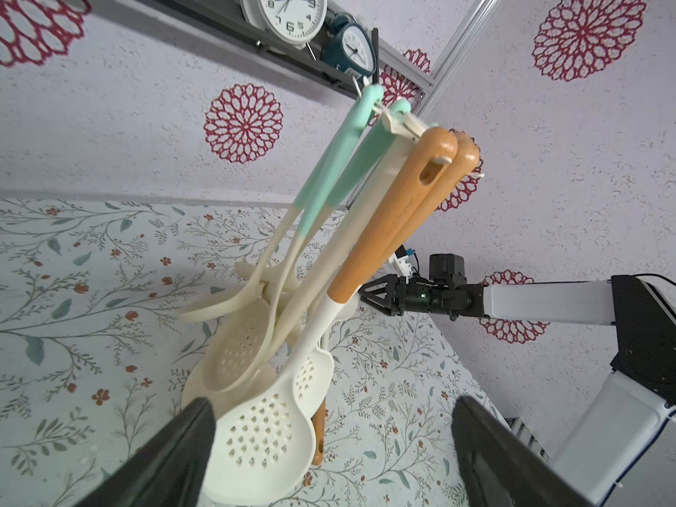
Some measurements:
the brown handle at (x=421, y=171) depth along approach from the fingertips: 94 millimetres
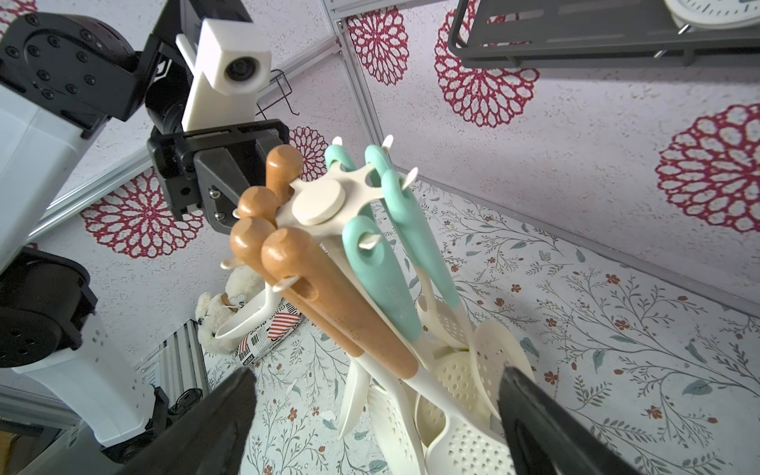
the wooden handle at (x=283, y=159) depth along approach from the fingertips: 88 millimetres
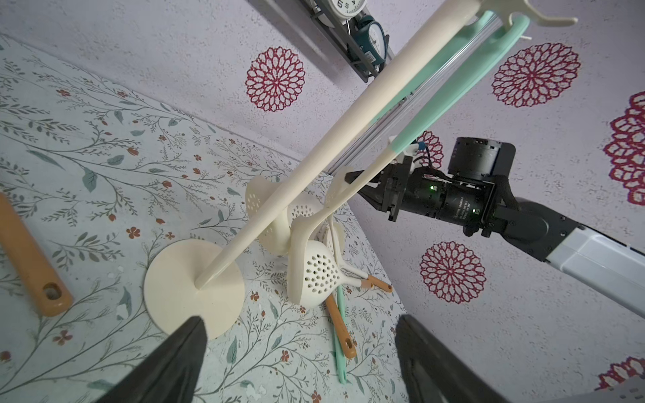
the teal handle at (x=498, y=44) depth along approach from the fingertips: 103 millimetres
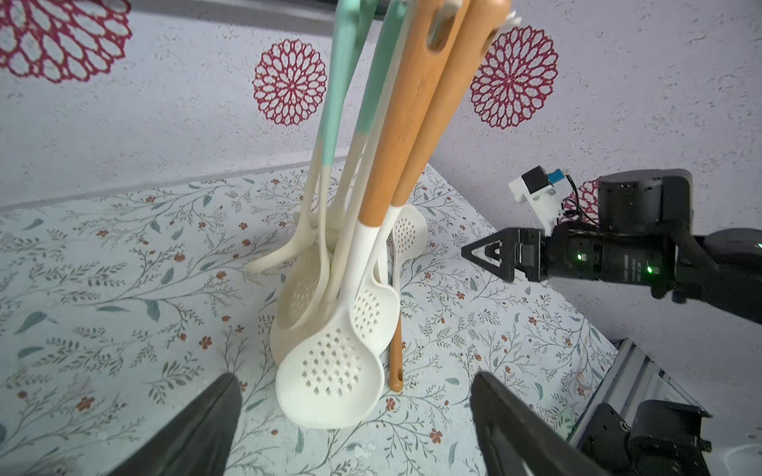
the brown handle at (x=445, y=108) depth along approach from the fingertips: 93 millimetres
